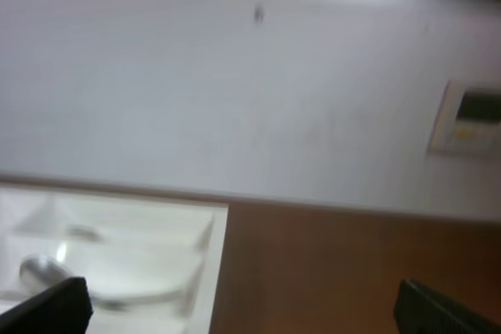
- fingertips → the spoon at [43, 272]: 37.0 centimetres
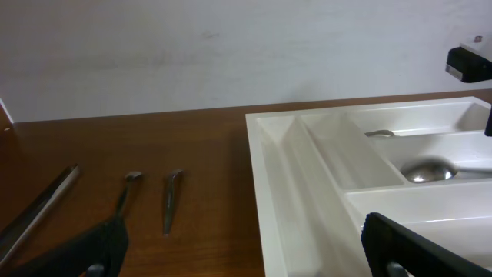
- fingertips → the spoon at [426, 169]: 38.1 centimetres
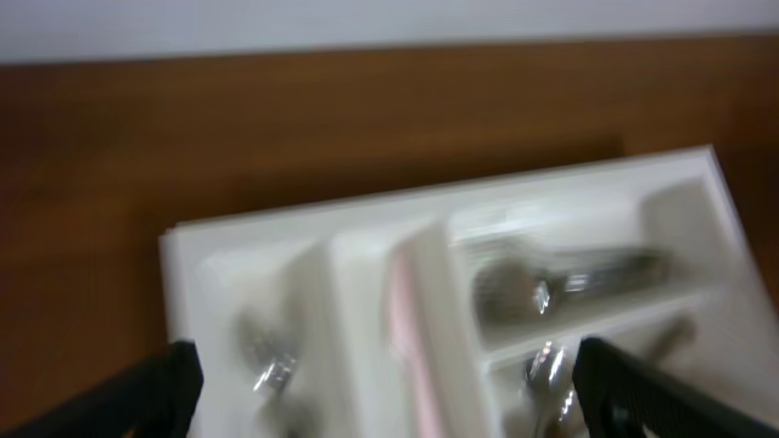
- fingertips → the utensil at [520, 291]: 25.0 centimetres
